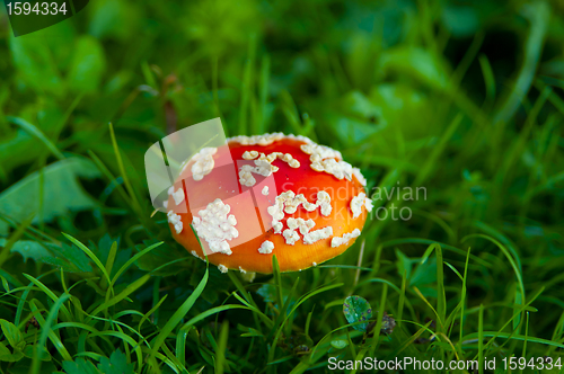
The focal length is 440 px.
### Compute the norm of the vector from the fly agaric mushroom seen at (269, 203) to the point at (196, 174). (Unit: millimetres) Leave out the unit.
35

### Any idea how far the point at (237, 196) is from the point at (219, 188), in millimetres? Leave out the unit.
9

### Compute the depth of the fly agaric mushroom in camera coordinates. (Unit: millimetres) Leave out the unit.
169

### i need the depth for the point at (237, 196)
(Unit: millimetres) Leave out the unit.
171

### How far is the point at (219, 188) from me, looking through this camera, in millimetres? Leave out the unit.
175

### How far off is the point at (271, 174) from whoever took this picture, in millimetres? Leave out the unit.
174

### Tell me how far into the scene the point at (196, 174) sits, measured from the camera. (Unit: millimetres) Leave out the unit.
182

